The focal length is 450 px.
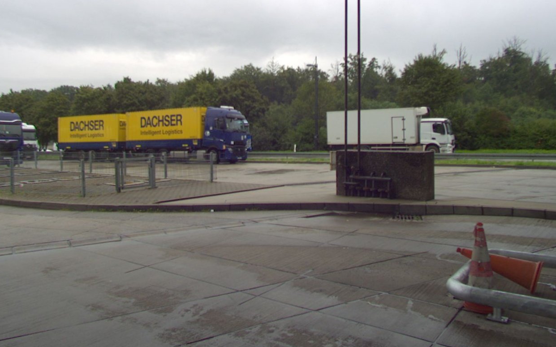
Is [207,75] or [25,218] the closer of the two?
[25,218]

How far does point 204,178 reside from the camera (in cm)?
1456

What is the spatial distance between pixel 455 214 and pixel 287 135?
4439 centimetres

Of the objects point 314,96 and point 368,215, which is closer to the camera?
point 368,215

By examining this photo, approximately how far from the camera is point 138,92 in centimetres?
5990

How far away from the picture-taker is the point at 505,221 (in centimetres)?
816

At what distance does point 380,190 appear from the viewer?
33.8 ft

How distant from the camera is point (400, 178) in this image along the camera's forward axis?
10.1 meters

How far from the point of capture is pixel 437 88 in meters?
42.6

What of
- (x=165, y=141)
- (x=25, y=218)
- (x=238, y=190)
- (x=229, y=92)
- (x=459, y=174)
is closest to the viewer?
(x=25, y=218)

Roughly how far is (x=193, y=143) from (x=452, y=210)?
24576 mm

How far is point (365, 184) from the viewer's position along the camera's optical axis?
10579 mm

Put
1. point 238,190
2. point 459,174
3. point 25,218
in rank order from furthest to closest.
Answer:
point 459,174, point 238,190, point 25,218

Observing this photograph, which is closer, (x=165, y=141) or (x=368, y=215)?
(x=368, y=215)

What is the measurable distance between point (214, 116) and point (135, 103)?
29.9m

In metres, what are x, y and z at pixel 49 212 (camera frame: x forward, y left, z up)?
(9.79, 5.12, -0.87)

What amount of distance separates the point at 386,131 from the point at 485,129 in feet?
38.0

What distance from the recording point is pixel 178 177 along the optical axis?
51.1ft

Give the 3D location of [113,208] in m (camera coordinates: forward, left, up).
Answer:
(9.68, 3.62, -0.76)

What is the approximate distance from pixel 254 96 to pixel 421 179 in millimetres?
45164

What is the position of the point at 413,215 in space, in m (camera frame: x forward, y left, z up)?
(9.29, -2.71, -0.80)

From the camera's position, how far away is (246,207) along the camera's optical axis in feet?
31.5

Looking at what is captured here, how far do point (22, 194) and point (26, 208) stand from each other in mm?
1687
